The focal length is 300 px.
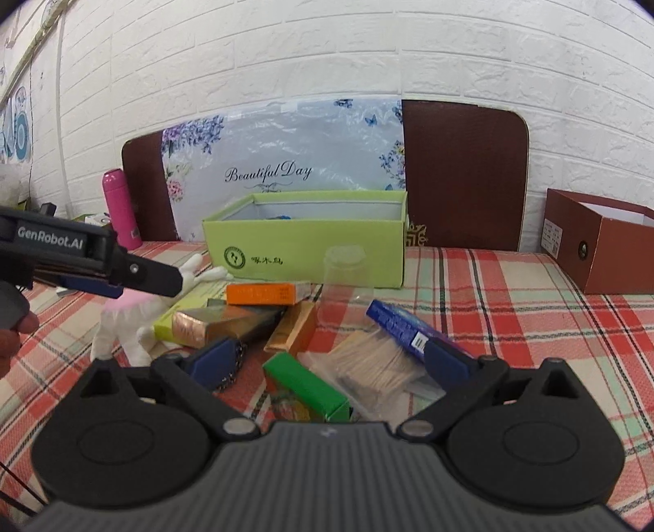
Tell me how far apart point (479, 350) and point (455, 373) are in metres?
0.210

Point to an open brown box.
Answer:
[605, 241]

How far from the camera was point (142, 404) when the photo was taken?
0.056 meters

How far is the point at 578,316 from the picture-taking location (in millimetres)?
276

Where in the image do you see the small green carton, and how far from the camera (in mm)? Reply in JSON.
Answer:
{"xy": [305, 386], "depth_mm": 176}

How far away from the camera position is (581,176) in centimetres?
39.5

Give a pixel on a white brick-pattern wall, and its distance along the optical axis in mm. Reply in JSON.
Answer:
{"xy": [368, 49], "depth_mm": 415}

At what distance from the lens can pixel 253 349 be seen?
29.5 cm

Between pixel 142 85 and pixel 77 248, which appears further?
pixel 142 85

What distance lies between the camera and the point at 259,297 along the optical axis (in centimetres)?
27.3

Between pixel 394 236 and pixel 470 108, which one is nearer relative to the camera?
pixel 394 236

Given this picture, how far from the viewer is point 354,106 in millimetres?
443

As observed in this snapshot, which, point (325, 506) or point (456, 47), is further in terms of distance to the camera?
point (456, 47)

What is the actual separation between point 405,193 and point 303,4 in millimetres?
395

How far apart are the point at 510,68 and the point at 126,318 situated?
68.4 centimetres

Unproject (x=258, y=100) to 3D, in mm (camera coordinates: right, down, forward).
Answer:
(-128, -303, 495)

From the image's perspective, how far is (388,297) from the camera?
36.8 centimetres

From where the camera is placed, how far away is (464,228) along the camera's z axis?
1.565 ft

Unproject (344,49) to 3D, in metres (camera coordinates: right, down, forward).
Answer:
(0.029, -0.365, 0.423)

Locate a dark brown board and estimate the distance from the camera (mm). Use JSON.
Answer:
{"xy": [464, 175], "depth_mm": 443}

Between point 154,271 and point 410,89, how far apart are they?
1.525ft
